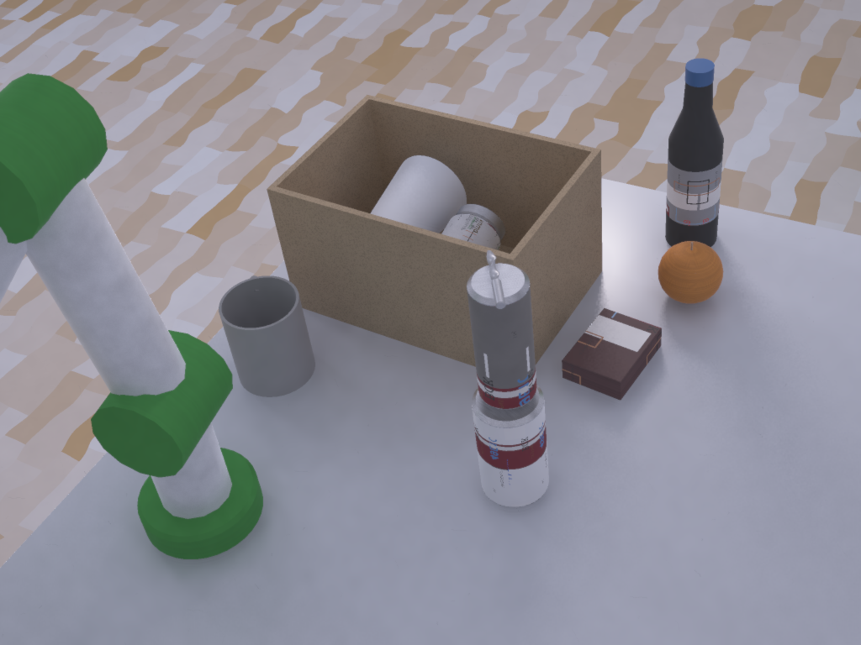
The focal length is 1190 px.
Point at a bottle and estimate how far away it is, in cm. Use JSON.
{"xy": [694, 162], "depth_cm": 130.1}
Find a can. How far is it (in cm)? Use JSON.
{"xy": [512, 451], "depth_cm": 108.0}
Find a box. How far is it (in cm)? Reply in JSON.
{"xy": [611, 353], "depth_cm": 124.0}
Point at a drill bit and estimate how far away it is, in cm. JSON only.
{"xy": [495, 281], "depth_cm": 98.2}
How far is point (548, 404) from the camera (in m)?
1.234
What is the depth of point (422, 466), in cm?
119.0
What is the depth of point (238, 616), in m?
1.082
